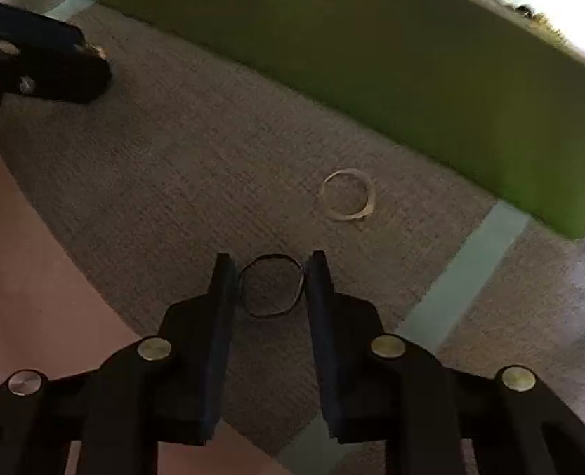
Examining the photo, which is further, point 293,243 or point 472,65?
point 293,243

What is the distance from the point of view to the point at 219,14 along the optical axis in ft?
0.436

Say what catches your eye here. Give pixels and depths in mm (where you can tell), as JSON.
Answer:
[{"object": "green box", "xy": [348, 29], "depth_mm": 112}, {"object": "thin dark ring", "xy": [270, 285]}]

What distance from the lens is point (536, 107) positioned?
0.330ft

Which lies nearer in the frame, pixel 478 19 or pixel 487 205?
pixel 478 19

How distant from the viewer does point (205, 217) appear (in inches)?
5.44

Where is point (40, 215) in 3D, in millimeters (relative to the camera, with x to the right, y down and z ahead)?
(-88, -5, 134)

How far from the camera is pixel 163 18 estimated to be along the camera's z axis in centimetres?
15.1

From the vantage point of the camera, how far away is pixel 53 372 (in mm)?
118

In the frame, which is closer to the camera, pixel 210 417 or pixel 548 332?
pixel 210 417

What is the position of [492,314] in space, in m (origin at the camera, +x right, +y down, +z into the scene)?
(0.066, 0.028, 0.133)

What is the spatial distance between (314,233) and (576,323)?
10.3cm

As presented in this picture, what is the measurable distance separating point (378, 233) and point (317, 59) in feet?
0.196

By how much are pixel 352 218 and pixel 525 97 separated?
0.067 metres

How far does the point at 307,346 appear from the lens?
128mm

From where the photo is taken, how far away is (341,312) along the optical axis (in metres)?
0.097

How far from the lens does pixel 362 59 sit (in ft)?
0.395

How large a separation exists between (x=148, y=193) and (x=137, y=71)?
0.053 m
